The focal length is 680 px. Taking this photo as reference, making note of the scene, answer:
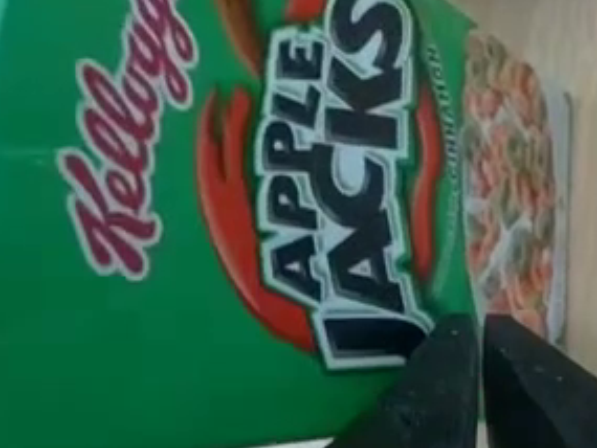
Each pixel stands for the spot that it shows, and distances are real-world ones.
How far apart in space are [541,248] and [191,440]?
0.086 meters

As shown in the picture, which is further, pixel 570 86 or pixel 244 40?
pixel 570 86

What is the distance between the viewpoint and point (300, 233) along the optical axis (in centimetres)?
8.9

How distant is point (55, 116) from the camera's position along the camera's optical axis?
2.79 inches

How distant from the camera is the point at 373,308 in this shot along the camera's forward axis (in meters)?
0.095

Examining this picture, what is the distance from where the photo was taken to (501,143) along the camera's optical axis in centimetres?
12.3

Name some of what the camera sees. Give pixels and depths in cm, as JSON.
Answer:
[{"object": "green cereal box", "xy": [160, 155], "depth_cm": 7.7}]

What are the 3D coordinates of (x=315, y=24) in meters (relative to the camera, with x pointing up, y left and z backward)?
(0.027, -0.003, -0.093)

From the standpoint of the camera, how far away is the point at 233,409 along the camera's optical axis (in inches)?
3.18

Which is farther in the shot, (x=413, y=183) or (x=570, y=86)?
(x=570, y=86)

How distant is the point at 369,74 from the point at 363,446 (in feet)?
0.182

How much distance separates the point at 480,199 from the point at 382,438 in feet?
0.201

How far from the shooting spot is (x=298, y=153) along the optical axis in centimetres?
9.0

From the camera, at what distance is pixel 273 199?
8.7 centimetres

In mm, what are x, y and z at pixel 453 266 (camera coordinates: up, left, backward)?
(-7, -25, -108)

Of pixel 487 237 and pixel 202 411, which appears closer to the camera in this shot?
pixel 202 411

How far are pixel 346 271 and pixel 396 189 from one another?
0.052 feet

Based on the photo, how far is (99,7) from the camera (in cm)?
7.4
